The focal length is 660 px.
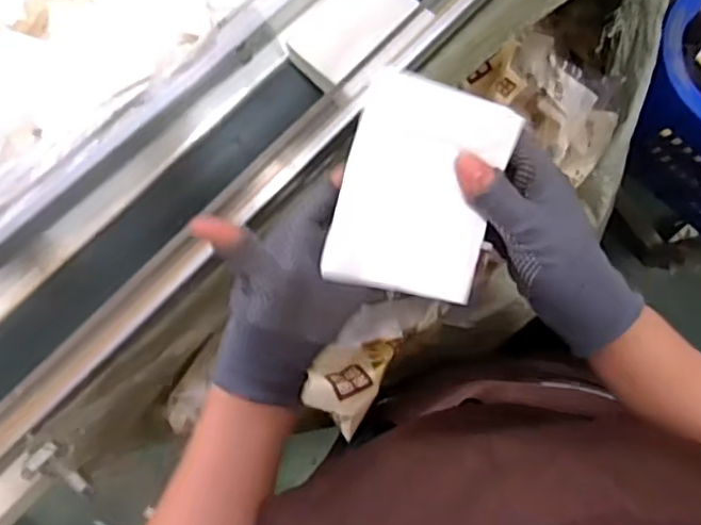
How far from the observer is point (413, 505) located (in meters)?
0.299

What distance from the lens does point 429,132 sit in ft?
1.231

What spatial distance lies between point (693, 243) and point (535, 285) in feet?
3.017

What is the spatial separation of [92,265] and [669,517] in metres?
0.579

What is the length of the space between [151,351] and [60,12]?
62.8 cm

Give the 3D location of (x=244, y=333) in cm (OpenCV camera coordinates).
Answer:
(-6.3, 4.4, 43.5)

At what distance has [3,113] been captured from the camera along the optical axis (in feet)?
3.309

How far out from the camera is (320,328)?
1.511 ft

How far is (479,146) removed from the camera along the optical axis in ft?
1.240

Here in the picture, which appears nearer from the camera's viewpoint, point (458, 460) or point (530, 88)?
point (458, 460)

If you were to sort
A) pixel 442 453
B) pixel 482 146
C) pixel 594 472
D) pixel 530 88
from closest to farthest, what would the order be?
1. pixel 594 472
2. pixel 442 453
3. pixel 482 146
4. pixel 530 88

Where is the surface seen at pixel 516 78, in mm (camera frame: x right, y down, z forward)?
(176, -193, 670)

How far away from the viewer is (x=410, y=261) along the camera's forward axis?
0.389m

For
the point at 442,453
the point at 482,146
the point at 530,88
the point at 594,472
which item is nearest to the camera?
the point at 594,472

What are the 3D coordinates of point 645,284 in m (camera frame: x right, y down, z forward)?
(0.668, 0.050, 1.419)

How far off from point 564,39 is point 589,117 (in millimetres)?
159

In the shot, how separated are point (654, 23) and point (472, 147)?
394 mm

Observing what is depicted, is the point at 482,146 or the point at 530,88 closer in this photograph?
the point at 482,146

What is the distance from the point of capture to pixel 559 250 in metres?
0.370

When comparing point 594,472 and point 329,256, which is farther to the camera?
point 329,256

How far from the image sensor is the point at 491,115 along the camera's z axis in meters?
0.374

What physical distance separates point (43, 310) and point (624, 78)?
628 millimetres

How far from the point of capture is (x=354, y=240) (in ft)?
1.255
